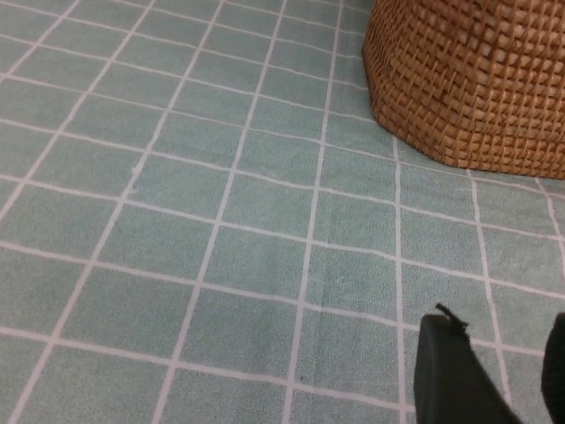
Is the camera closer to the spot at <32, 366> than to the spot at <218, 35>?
yes
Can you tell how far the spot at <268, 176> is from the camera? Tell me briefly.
The spot at <268, 176> sits about 299mm away.
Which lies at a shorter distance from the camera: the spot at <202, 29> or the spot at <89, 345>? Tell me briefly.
The closer one is the spot at <89, 345>.
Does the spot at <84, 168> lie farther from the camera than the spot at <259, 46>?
no
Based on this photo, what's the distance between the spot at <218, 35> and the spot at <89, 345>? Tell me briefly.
About 264mm, straight-line.
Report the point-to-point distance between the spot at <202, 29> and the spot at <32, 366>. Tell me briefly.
It's about 281mm.
